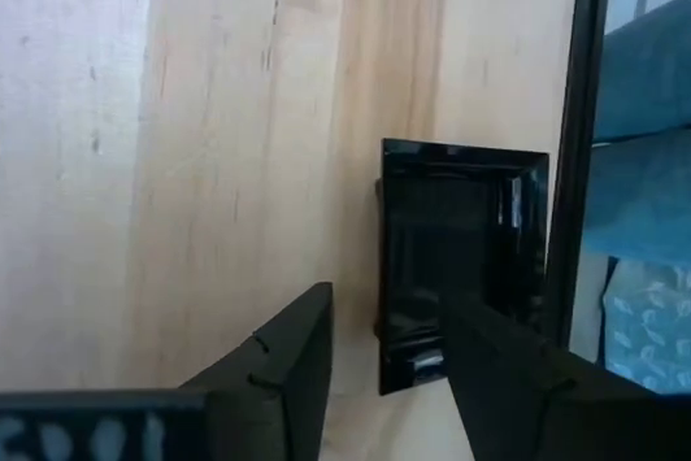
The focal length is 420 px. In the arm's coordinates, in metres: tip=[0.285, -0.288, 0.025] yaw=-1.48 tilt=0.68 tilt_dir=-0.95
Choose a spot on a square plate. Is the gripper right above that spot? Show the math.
Square plate: pixel (461, 260)
Spot straight below the gripper: (386, 304)
Offset right in the image ≈ 0.021 m
Offset up in the image ≈ 0.011 m
Image right, in the arm's axes = (cos(yaw), sin(yaw)) = (cos(-1.48), sin(-1.48)) = (0.091, -0.996)
Image up, in the arm's axes = (-sin(yaw), cos(yaw)) = (0.996, 0.091)
Move = offset right * image right + offset up * image up = 0.021 * (0.091, -0.996) + 0.011 * (0.996, 0.091) = (0.013, -0.020) m
Goal = tip + move = (0.285, -0.288) + (0.013, -0.020) = (0.298, -0.308) m
Length of the move = sqrt(0.013^2 + (-0.020)^2) = 0.024 m
Lined up (within 0.02 m)? 0.024 >= 0.02, so no
